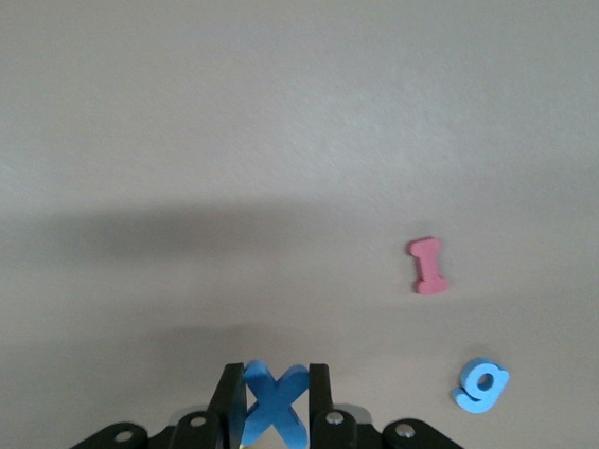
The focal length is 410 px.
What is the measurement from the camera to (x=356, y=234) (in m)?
0.23

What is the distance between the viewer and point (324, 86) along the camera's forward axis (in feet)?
0.73

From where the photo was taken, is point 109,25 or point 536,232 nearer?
point 109,25

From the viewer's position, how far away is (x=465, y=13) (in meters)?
0.22

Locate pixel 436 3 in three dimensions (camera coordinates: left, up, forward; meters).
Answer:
(-0.074, 0.119, 0.221)

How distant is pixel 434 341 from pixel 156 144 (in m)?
0.20

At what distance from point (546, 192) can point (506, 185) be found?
0.082 ft

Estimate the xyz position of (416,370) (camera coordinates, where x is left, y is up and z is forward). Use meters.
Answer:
(-0.071, -0.088, 0.244)

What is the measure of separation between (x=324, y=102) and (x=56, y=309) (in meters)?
0.19

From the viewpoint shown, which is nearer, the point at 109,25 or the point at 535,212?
the point at 109,25

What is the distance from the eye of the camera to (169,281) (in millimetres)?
231

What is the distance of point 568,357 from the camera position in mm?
249

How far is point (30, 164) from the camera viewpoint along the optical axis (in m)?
0.22

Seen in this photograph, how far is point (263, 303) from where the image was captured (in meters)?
0.23

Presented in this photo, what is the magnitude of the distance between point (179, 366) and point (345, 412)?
0.15 metres

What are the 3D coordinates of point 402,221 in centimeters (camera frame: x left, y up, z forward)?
(-5.9, 0.1, 23.4)

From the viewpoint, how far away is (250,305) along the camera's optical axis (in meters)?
0.23

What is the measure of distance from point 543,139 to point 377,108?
0.10 m

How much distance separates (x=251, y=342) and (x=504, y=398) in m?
0.16

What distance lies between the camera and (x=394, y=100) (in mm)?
226
